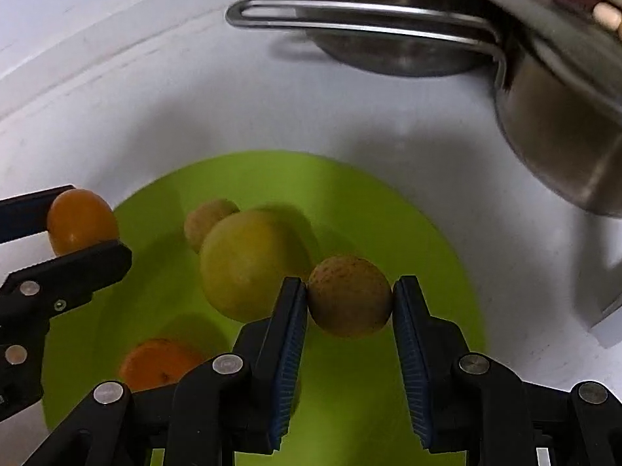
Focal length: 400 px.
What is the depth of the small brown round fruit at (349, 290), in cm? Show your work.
Real size ≈ 2.4 cm
Edge pixels: (349, 254), (349, 337)
Size in the image = 337 - 254 = 83 px
Depth = focal length * real size / size in the image = 400 * 2.4 / 83 = 11.6 cm
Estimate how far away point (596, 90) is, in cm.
14.5
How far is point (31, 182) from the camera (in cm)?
24.7
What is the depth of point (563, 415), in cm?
6.2
